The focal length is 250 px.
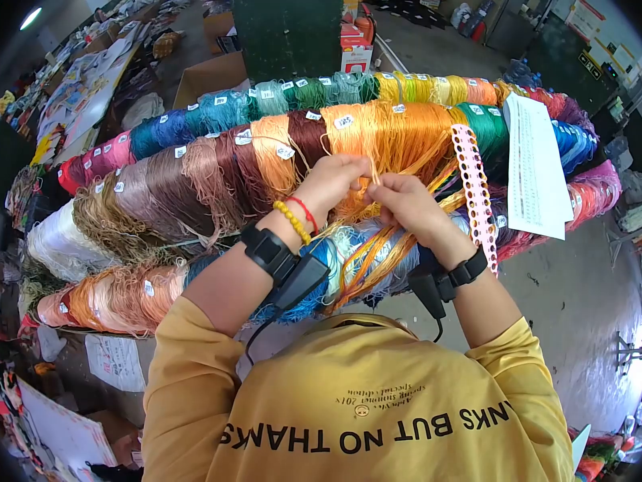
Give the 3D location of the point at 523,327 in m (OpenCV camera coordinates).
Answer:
(0.248, 0.105, 0.214)

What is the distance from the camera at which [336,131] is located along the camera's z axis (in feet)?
1.067

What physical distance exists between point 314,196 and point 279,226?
50mm

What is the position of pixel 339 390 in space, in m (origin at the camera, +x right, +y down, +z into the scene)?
(0.016, 0.136, 0.195)

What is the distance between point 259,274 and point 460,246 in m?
0.222

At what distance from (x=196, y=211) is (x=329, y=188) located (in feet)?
0.834

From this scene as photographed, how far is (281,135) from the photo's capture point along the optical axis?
321 mm

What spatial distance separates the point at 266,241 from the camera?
249 mm

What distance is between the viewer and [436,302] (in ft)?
0.882

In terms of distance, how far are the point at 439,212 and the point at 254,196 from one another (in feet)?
0.912

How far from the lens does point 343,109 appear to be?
33.2 centimetres

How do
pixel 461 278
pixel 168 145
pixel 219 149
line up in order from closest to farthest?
pixel 461 278
pixel 219 149
pixel 168 145

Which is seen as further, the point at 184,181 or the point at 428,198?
the point at 184,181

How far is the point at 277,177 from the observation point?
1.203ft

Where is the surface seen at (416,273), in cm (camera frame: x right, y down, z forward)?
(11.3, 3.8, 27.5)

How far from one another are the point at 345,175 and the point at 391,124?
0.148m

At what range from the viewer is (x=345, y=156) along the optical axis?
0.307 meters

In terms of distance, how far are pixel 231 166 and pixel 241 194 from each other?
7.8cm

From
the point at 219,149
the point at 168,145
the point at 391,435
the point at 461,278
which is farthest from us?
the point at 168,145

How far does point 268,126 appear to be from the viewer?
321 millimetres

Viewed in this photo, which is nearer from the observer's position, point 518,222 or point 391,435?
point 391,435

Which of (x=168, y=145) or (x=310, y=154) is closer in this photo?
(x=310, y=154)

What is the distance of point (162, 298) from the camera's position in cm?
30.8
